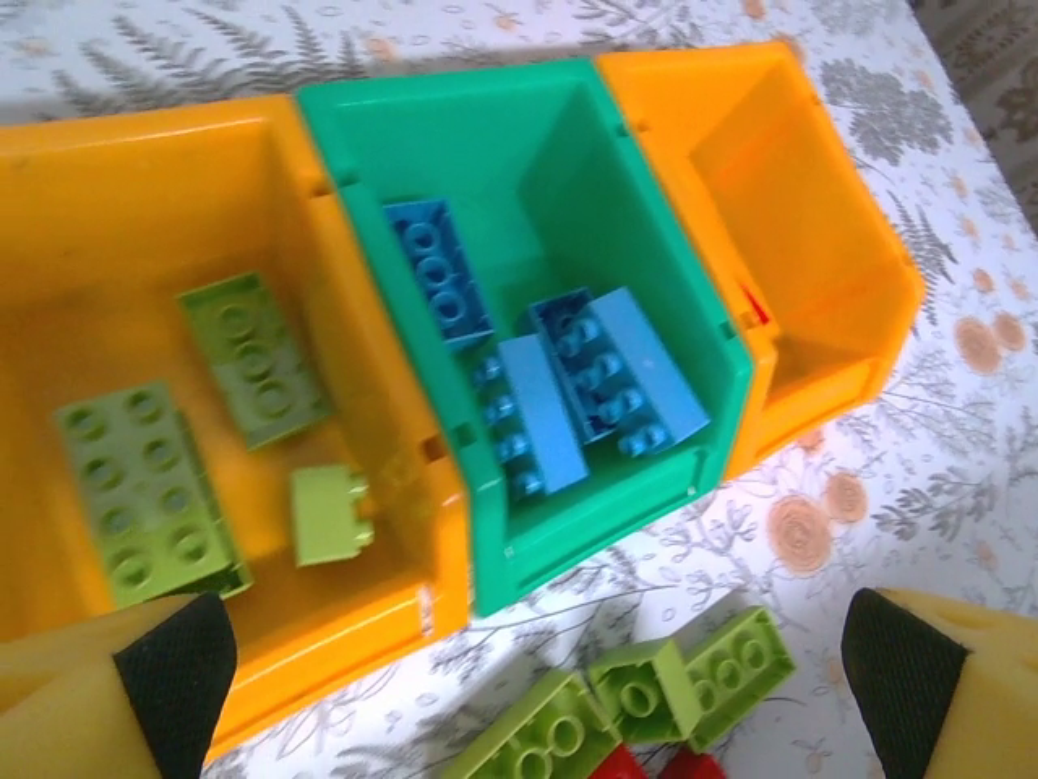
Question: Let me know the length of the bins at 552,544. Give it in inches.
Answer: 7.1 inches, roughly.

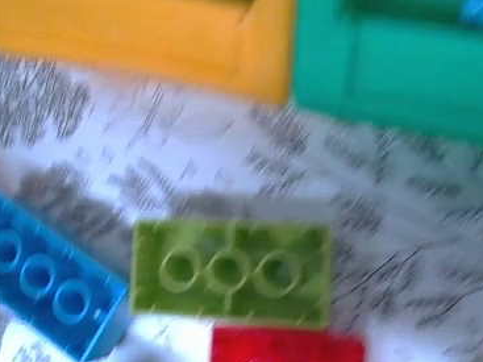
Question: Let me know the length of the green brick at 230,273. Give it in inches.
Answer: 2.5 inches, roughly.

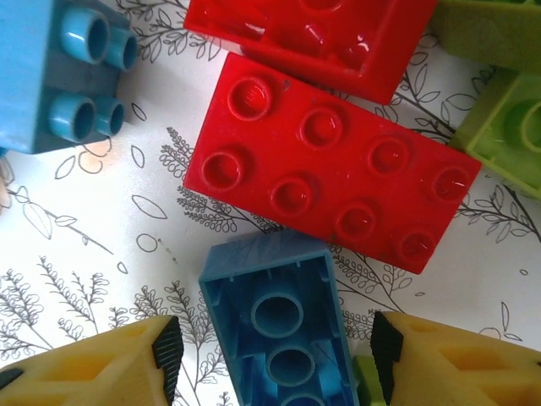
Question: Let me know the length of the eight-stud red brick at 330,174. Give it in inches.
Answer: 2.5 inches, roughly.

